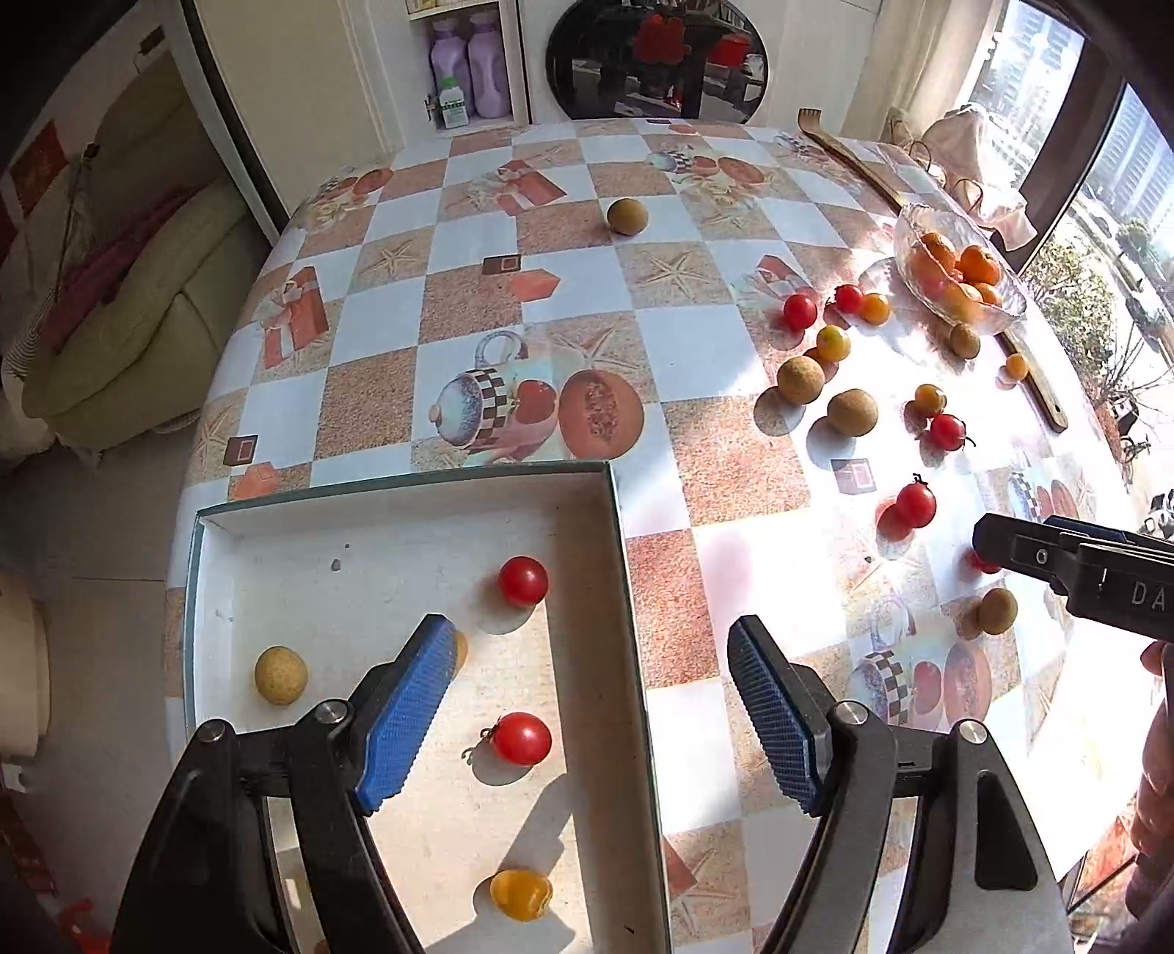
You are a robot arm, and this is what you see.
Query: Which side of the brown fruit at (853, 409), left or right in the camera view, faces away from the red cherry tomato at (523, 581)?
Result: right
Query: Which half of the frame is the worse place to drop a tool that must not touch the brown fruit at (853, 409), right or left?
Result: right
